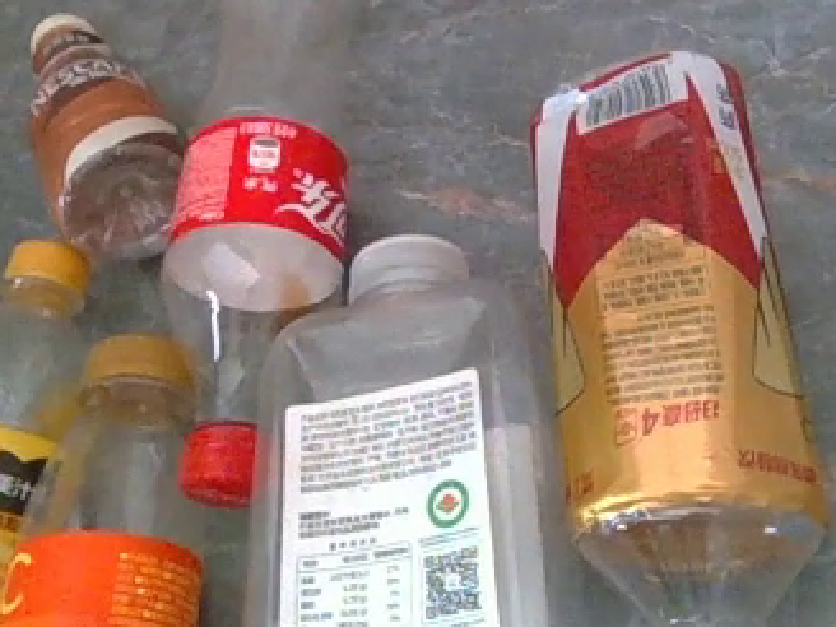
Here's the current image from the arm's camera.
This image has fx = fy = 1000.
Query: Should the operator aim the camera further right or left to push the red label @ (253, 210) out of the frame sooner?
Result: right
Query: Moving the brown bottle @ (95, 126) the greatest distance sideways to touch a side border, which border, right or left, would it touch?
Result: right
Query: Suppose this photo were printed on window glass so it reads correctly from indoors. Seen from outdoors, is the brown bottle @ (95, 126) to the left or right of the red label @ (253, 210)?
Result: right
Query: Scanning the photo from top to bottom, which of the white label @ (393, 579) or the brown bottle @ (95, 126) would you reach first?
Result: the brown bottle
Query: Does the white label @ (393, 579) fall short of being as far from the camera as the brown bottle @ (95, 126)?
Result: yes
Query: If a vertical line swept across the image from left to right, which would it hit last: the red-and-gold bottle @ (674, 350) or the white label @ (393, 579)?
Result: the red-and-gold bottle
